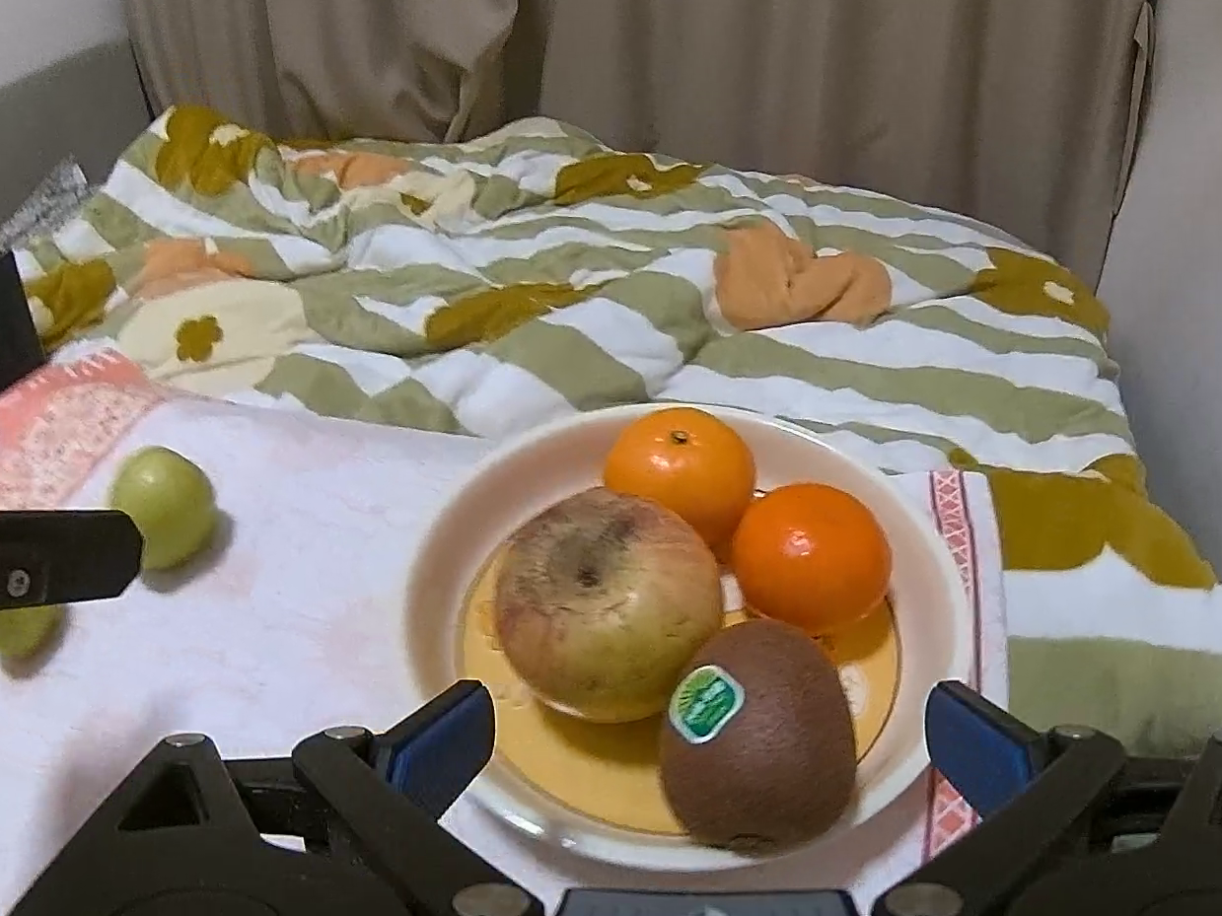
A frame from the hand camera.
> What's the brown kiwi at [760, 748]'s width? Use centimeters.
5.0
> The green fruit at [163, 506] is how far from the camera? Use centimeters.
25.2
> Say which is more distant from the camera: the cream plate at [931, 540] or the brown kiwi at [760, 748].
cream plate
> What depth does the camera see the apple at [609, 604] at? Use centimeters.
20.4
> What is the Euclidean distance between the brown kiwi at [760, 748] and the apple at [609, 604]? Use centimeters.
6.0
